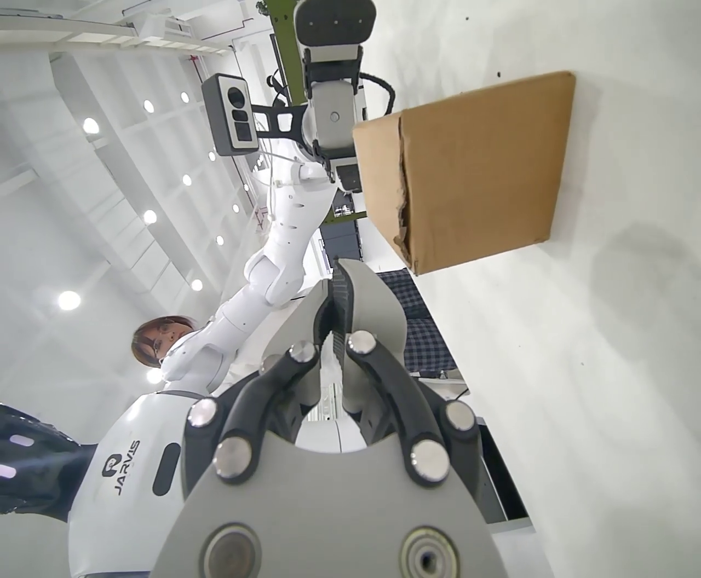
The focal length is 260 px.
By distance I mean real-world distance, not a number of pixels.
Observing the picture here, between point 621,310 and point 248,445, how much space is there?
14.5cm

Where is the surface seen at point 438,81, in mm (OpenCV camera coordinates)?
(77, -161, 211)

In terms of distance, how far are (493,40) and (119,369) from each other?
16.326 ft

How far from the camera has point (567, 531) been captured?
16.2 centimetres

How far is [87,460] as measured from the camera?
0.406 m

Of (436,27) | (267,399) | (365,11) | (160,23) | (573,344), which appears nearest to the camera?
(267,399)

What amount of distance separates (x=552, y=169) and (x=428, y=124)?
0.065 meters

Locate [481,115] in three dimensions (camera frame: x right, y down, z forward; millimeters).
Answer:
(54, -64, 101)

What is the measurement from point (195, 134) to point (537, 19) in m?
6.671

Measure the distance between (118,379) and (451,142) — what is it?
496.2 centimetres

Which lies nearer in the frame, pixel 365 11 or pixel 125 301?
pixel 365 11

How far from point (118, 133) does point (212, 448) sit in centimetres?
533.0

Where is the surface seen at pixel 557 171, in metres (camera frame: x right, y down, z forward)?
(0.098, -0.048, 0.116)

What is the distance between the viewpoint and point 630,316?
96mm

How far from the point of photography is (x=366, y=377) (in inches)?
3.21

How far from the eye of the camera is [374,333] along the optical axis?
0.094m

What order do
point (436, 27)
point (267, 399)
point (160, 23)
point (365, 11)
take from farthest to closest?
point (160, 23), point (436, 27), point (365, 11), point (267, 399)

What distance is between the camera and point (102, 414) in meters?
3.190

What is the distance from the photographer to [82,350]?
3.129 meters

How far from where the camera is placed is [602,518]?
12.5 centimetres

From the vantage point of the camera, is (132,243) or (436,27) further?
(132,243)

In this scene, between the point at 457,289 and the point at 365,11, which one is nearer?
the point at 365,11

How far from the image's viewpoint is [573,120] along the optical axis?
10.3 centimetres
